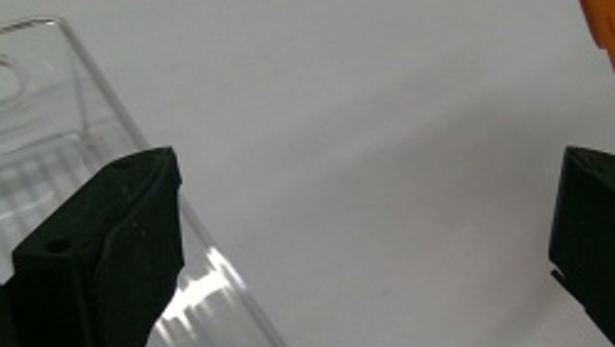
camera range to pixel <153, 205> (inches) ... 3
nearest to cam (pixel <350, 139>|pixel <43, 335>) ... pixel <43, 335>
pixel <571, 262> range from camera (inches) ... 4
